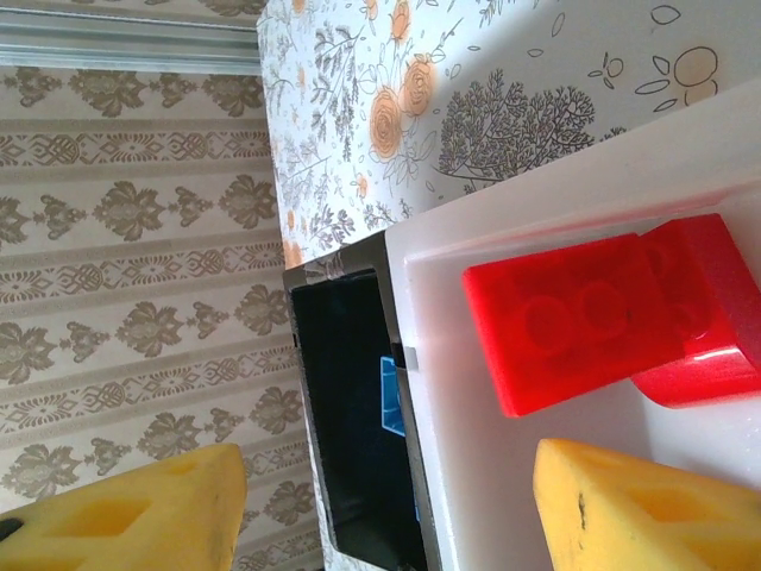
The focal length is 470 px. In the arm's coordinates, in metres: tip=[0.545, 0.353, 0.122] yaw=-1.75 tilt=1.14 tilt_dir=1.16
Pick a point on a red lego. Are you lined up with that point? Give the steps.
Red lego: at (711, 294)
Spot straight below the gripper: (655, 380)
Gap right in the picture: about 0.013 m
Gap up in the picture: about 0.028 m
Picture right, in the arm's axes = (cos(yaw), sin(yaw)) = (cos(-1.75), sin(-1.75)) = (-0.178, -0.984)
Picture up, in the arm's axes = (-sin(yaw), cos(yaw)) = (0.984, -0.178)
Move = gap right * picture right + gap up * picture up = 0.013 * (-0.178, -0.984) + 0.028 * (0.984, -0.178) = (0.025, -0.018) m
New position = tip + move = (0.545, 0.353) + (0.025, -0.018) = (0.570, 0.335) m
Distance to move = sqrt(0.025^2 + (-0.018)^2) = 0.031 m
Lined up (within 0.02 m)? 0.031 >= 0.02, so no
